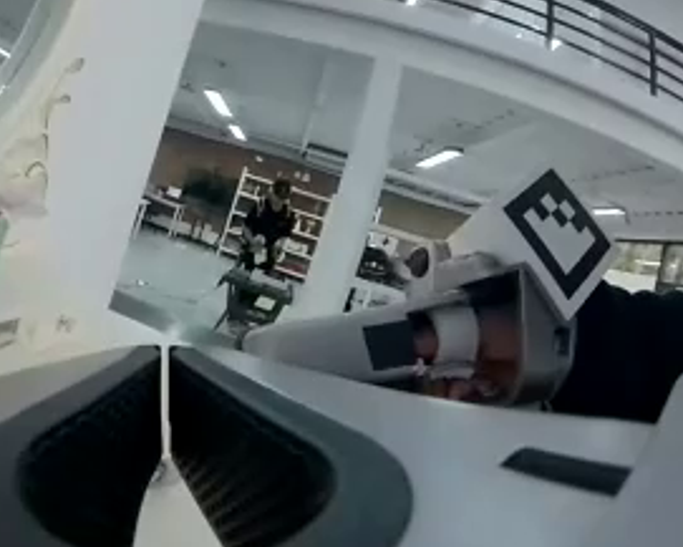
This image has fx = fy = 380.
**Quick one: depth of the point at (296, 31) in m? Reply in plain English.**
Seen from the camera, the point at (296, 31) lies at a depth of 2.574 meters.

**I need to know which of the point at (255, 318) and the point at (69, 86) is farther from the camera. Reply in plain English.**
Comparing the point at (69, 86) and the point at (255, 318), the more distant object is the point at (255, 318).

**how far is it the point at (144, 129) to the point at (69, 86)
I need it in m. Reply in plain English.**
The estimated distance from the point at (69, 86) to the point at (144, 129) is 0.435 meters.

